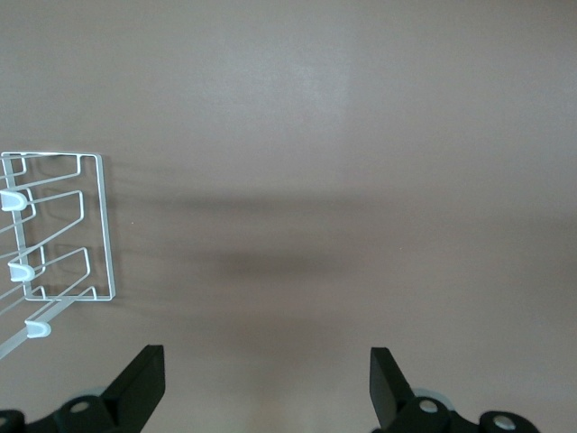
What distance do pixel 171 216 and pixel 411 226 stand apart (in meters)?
0.37

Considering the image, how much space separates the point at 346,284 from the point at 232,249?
0.19 meters

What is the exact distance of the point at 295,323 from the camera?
1.902 ft

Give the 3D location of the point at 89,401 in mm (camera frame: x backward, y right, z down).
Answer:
(-106, -62, 56)

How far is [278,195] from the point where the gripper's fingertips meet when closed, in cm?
37.4

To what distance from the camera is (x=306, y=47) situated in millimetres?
474

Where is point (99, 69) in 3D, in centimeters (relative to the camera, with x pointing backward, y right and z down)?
(-47.5, -26.3, -20.6)

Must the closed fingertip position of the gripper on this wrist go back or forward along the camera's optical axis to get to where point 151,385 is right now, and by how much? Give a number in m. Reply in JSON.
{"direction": "back", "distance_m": 0.029}

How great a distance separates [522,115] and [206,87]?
0.46 meters

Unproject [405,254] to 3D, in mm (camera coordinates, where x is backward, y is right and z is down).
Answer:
(-554, 181, 55)

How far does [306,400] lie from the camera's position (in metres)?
0.62

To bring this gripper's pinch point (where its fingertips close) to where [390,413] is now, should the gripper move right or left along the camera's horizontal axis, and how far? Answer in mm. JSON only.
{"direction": "right", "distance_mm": 44}

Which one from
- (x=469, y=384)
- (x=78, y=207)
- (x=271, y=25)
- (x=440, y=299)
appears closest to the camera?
(x=271, y=25)

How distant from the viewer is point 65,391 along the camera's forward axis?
60.2 centimetres

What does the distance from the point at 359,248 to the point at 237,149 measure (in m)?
0.24

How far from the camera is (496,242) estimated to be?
553 millimetres

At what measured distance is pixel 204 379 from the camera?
0.60 m

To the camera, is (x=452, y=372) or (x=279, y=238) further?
(x=452, y=372)

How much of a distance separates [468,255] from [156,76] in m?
0.54

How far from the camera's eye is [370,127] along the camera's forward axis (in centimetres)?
50.4

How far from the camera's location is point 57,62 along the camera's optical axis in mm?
471

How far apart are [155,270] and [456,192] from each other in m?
0.48

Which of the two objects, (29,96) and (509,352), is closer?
(29,96)

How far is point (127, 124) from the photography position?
49.4 cm

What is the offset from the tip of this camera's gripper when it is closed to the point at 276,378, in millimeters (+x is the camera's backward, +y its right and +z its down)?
(-441, -16, 213)

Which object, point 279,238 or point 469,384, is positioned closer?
point 279,238

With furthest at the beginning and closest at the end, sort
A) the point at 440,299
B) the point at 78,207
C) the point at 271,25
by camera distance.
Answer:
the point at 440,299 → the point at 78,207 → the point at 271,25
